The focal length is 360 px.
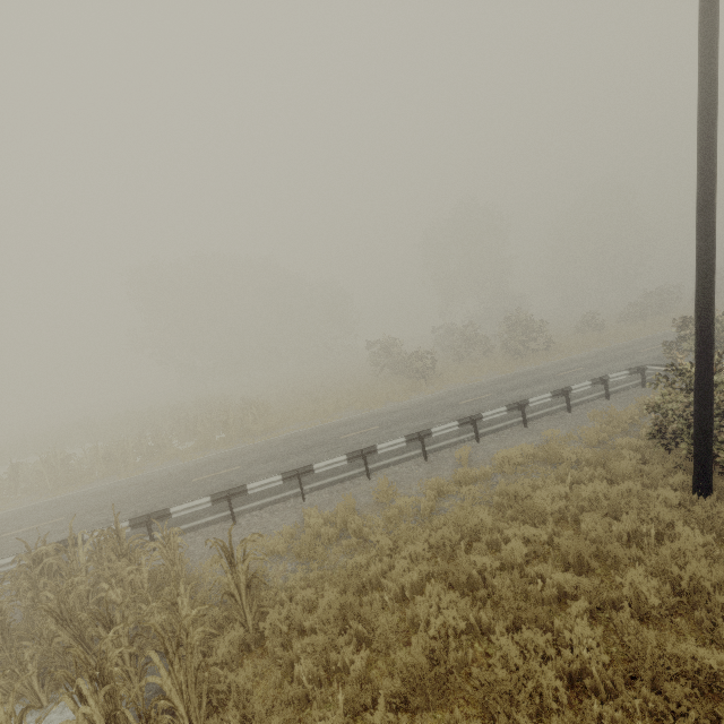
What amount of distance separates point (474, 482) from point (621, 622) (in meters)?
4.78

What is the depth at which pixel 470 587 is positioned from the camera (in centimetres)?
632

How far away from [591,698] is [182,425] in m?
23.0

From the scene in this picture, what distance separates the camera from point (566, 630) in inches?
182

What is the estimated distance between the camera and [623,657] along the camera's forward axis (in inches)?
185

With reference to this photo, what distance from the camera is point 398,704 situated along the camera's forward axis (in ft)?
14.5

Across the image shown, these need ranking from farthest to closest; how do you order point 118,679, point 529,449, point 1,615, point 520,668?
point 529,449 > point 1,615 > point 118,679 > point 520,668

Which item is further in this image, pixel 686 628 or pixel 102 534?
pixel 102 534

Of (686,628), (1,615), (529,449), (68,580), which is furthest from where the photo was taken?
(529,449)

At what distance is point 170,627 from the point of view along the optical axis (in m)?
6.20

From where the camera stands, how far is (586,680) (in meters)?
4.36

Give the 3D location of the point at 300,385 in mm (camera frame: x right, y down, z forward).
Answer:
(-5854, 2202, 34375)

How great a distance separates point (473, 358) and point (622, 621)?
1048 inches

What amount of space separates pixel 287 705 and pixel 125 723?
1.96 meters

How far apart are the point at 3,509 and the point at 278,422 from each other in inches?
482

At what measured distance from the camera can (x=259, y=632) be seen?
6.11 meters

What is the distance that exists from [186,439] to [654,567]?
912 inches

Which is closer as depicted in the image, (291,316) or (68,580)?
(68,580)

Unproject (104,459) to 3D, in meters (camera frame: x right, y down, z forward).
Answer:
(-14.00, 5.32, 19.69)

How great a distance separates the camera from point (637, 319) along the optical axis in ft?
106

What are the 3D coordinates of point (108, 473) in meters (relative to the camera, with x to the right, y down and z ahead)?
(-12.37, 5.43, 17.62)

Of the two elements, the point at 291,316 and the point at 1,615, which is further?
the point at 291,316

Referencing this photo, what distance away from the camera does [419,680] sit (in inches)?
177
